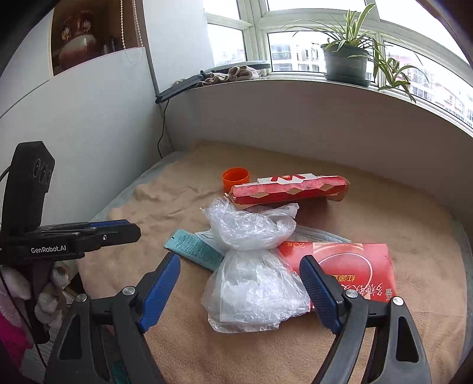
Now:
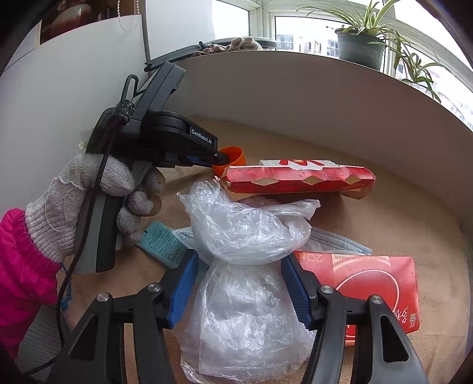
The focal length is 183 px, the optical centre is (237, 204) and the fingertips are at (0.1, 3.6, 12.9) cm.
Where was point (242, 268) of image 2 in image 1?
[247, 252]
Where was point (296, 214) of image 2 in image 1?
[283, 214]
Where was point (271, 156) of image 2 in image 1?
[269, 172]
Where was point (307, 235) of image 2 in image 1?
[292, 229]
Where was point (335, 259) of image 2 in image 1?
[315, 246]
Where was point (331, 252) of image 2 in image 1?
[313, 241]
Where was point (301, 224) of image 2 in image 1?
[288, 221]
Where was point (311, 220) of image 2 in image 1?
[297, 218]
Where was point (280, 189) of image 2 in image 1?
[271, 199]
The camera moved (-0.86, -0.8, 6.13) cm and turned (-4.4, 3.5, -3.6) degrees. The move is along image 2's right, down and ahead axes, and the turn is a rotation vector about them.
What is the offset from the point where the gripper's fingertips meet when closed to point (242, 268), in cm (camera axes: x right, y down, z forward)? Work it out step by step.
Same point in image 1: (247, 252)
Lens distortion: small
Without the rotation = (247, 252) rotated by (4.4, -3.5, 3.6) degrees = (233, 237)
Disparity in y = 237 − 268 = -31 px
Pixels from centre = 237 − 204 = 33 px
Depth = (focal length × move down − pixels from centre × move ahead) ÷ disparity = (183 × (-0.8) − 33 × 6.13) ÷ (-31) = (-146.4 − 202.29) ÷ (-31) = -348.69 ÷ (-31) = 11.2 cm
Right of the camera ≈ 0.3 cm
Down from the camera ≈ 4.1 cm
From the fingertips = (right, down, depth) − fingertips = (0.3, 4.1, 11.2) − (0.1, 3.6, 12.9) = (0.2, 0.5, -1.7) cm
Between the fingers? yes
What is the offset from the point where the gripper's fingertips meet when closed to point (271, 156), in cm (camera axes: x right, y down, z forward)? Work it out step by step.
Same point in image 1: (269, 172)
Lens distortion: small
Without the rotation = (269, 172) rotated by (4.4, -3.5, 3.6) degrees = (260, 159)
Disparity in x = 260 − 271 = -11 px
Pixels from centre = 260 − 237 = 23 px
Depth = (focal length × move right − pixels from centre × move ahead) ÷ disparity = (183 × (-0.86) − 23 × 6.13) ÷ (-11) = (-157.38 − 140.99) ÷ (-11) = -298.37 ÷ (-11) = 27.1 cm
Right of the camera ≈ 5.2 cm
Down from the camera ≈ -7.3 cm
From the fingertips = (right, down, depth) − fingertips = (5.2, -7.3, 27.1) − (0.1, 3.6, 12.9) = (5.1, -10.9, 14.2) cm
Between the fingers? no
